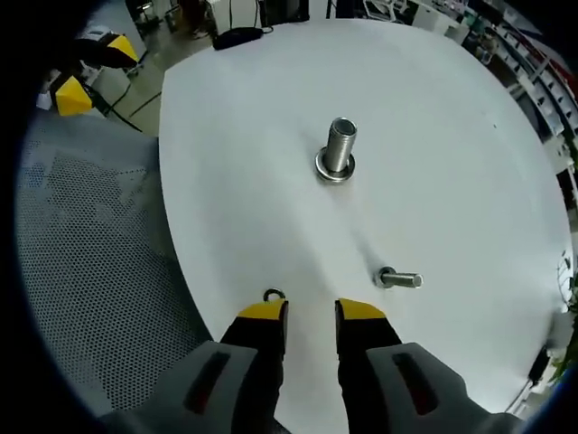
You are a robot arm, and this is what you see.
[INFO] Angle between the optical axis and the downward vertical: 15°
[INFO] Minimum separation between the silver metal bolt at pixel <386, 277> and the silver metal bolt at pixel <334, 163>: 8.3 centimeters
